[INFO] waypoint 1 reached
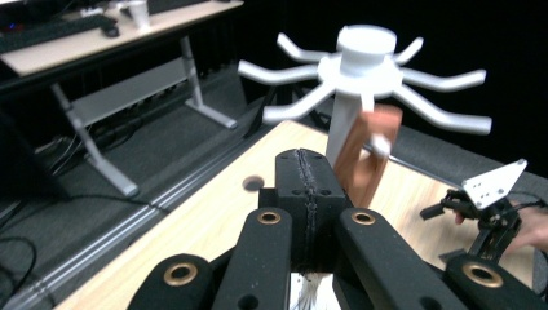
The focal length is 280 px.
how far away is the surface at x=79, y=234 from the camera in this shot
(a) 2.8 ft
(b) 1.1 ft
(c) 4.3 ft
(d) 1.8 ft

(c) 4.3 ft

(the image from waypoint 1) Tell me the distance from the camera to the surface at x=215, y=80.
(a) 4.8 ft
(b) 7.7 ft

(b) 7.7 ft

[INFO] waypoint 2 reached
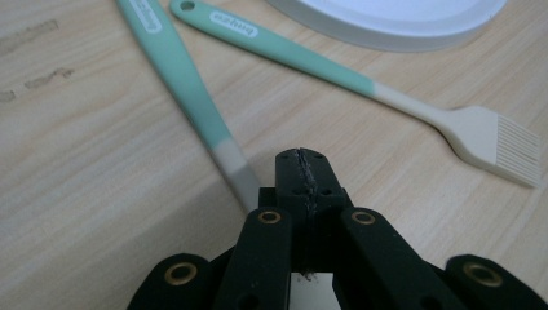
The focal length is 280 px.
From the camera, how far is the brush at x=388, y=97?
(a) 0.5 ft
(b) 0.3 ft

(a) 0.5 ft

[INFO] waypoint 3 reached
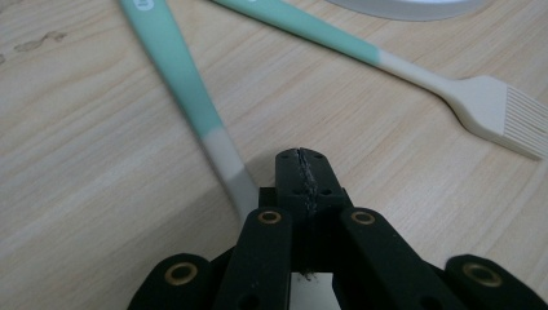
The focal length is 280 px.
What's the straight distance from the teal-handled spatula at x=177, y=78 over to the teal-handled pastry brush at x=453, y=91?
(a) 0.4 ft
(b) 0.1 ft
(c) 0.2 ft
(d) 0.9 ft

(a) 0.4 ft

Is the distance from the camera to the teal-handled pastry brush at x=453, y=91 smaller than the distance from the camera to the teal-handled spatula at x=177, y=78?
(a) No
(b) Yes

(a) No

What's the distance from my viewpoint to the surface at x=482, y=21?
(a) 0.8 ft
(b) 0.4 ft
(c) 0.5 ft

(c) 0.5 ft

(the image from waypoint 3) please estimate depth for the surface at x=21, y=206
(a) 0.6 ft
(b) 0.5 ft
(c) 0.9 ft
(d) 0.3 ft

(d) 0.3 ft

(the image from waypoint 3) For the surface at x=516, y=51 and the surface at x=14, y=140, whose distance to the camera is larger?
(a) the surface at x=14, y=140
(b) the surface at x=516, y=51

(b) the surface at x=516, y=51

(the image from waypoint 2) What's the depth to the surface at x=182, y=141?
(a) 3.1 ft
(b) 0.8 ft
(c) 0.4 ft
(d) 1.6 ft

(c) 0.4 ft

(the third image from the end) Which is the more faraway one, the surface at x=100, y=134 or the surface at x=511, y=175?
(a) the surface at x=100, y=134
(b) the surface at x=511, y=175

(a) the surface at x=100, y=134

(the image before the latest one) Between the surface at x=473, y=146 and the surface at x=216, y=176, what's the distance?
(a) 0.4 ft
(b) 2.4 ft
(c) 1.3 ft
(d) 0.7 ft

(a) 0.4 ft

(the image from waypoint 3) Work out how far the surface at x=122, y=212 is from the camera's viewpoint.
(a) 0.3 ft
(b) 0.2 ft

(a) 0.3 ft

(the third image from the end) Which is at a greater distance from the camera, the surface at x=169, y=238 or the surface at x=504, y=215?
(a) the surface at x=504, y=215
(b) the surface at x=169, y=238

(b) the surface at x=169, y=238

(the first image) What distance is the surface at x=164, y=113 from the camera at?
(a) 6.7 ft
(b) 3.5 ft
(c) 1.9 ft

(a) 6.7 ft

